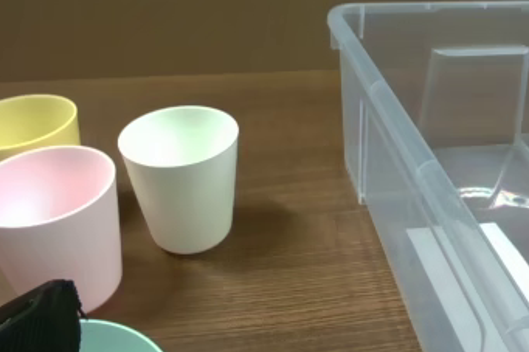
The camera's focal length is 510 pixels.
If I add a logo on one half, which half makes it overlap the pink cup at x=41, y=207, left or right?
Left
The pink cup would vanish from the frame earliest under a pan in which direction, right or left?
Right
